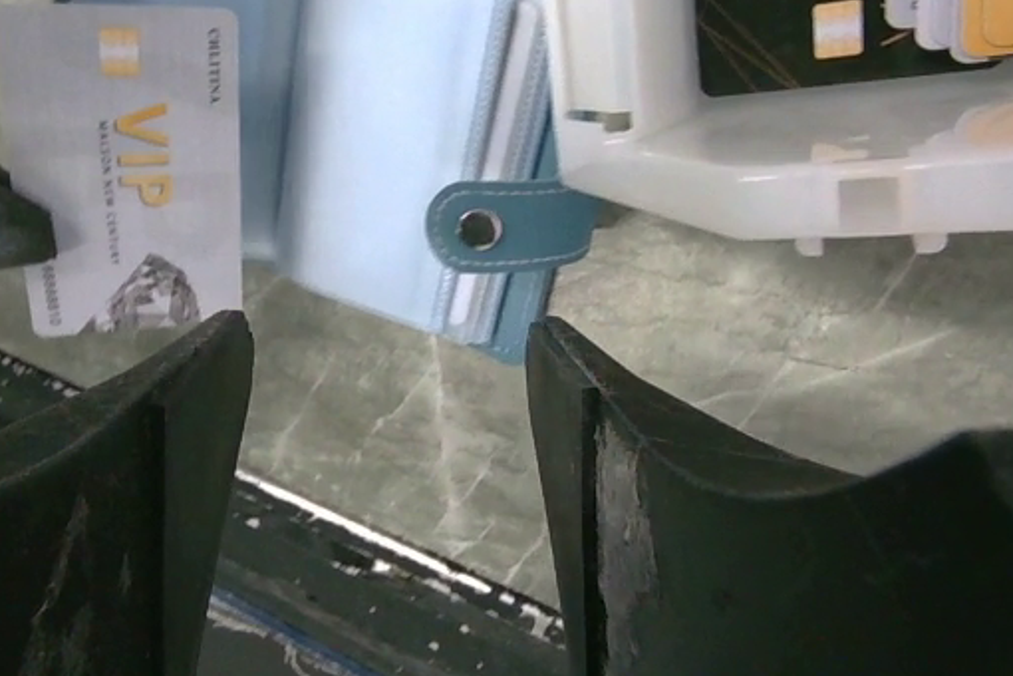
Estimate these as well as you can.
Question: Width across the whitish VIP card at (x=118, y=94), please.
Answer: 53 mm

Question: The whitish VIP card at (x=118, y=94) — real length?
Answer: 84 mm

Question: Between the shallow white plastic tray and the card holder at (x=378, y=68), which is further from where the shot was taken?
Answer: the card holder

Question: How far is the whitish VIP card at (x=118, y=94) from the shallow white plastic tray at (x=922, y=158)?
Answer: 162 mm

